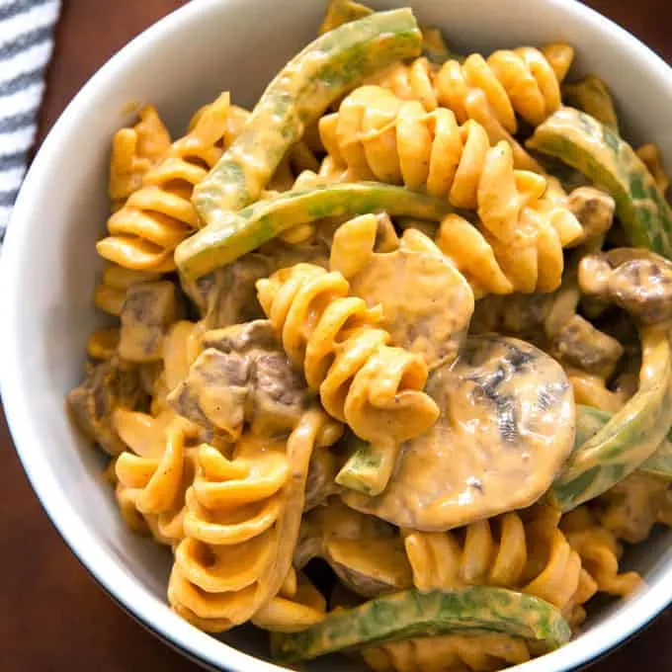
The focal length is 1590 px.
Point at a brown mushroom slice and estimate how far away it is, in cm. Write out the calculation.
Position in the image: (481, 440)
Opposite edges: (400, 525), (554, 361)
Size in the image = √((554 − 400)² + (525 − 361)²) = 225 px
Physical size ≈ 4.1 cm
Distance from the camera = focal length × physical size ÷ size in the image = 1590 × 4.1 ÷ 225 = 29.0 cm
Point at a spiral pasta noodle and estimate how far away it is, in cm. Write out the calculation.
Position in the image: (464, 185)
Opposite edges: (344, 100), (561, 264)
Size in the image = √((561 − 344)² + (264 − 100)²) = 272 px
Physical size ≈ 5.1 cm
Distance from the camera = focal length × physical size ÷ size in the image = 1590 × 5.1 ÷ 272 = 29.8 cm
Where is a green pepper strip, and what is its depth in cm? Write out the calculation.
Position in the image: (428, 622)
Opposite edges: (271, 636), (555, 610)
Size in the image = √((555 − 271)² + (636 − 610)²) = 285 px
Physical size ≈ 5.1 cm
Distance from the camera = focal length × physical size ÷ size in the image = 1590 × 5.1 ÷ 285 = 28.5 cm
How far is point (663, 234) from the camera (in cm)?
31.4
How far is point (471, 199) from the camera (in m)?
0.298
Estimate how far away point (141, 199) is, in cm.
31.2
